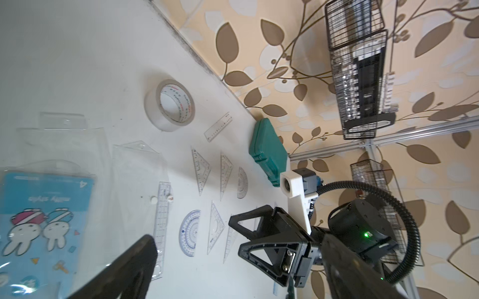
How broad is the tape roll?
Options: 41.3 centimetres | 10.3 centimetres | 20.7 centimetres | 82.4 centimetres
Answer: 10.3 centimetres
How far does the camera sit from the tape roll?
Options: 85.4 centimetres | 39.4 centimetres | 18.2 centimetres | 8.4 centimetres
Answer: 39.4 centimetres
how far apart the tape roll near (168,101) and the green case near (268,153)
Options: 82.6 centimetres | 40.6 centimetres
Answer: 40.6 centimetres
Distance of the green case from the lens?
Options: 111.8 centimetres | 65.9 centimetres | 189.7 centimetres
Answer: 65.9 centimetres
